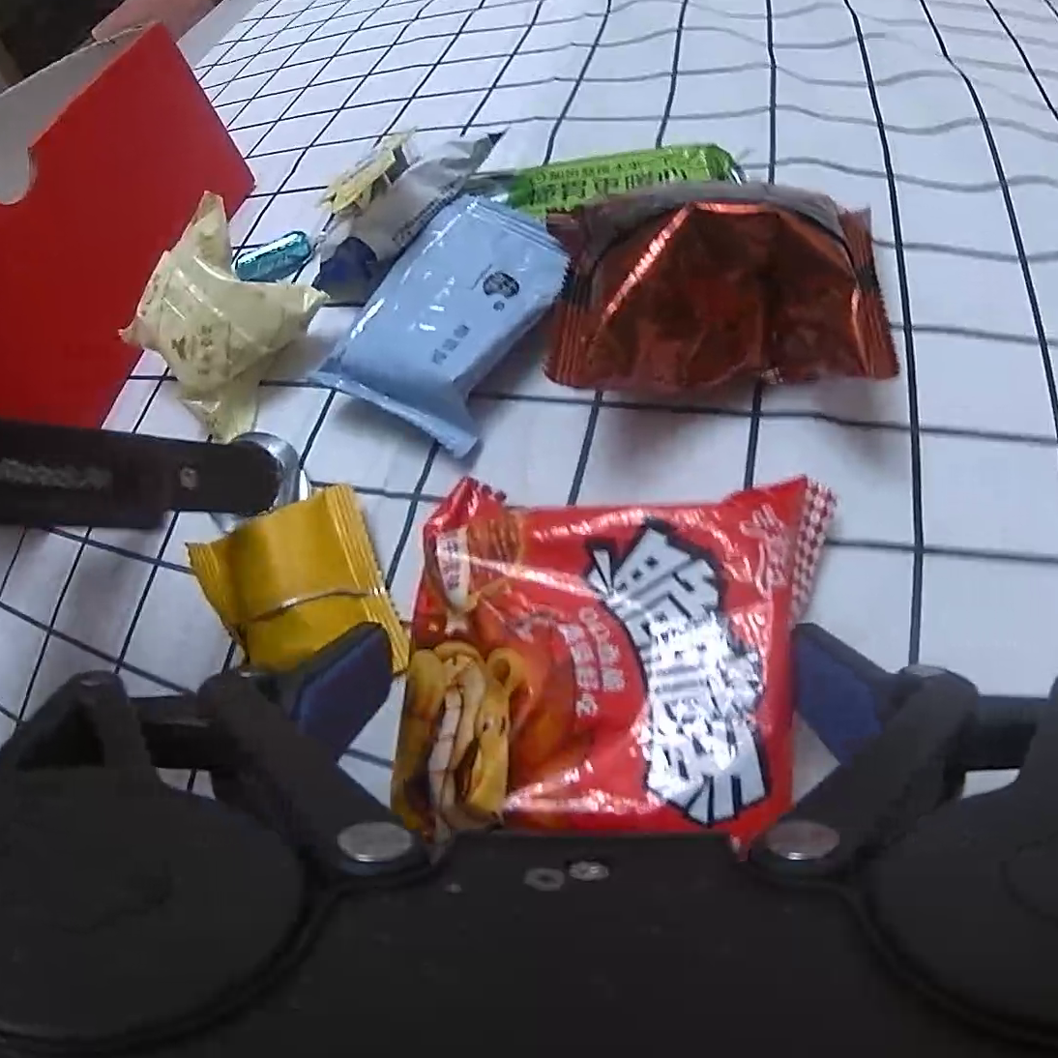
Guess how far the red snack bag @ <598, 674> is from the lens. Answer: 5.1 inches
Find the distance between the green snack packet @ <544, 189> and the camera. Answer: 9.6 inches
Can you estimate how long the copper-red foil snack packet @ <694, 285> is? Answer: 3.3 inches
How wide do my fingers need to spread to hold the copper-red foil snack packet @ <694, 285>? Answer: 2.1 inches
Next: the pale blue packet @ <485, 268> or the copper-red foil snack packet @ <694, 285>, which is closer to the camera? Answer: the copper-red foil snack packet
How far apart, point to point, are the red snack bag @ <598, 674> and the pale blue packet @ <485, 268>? Answer: 5.6 inches
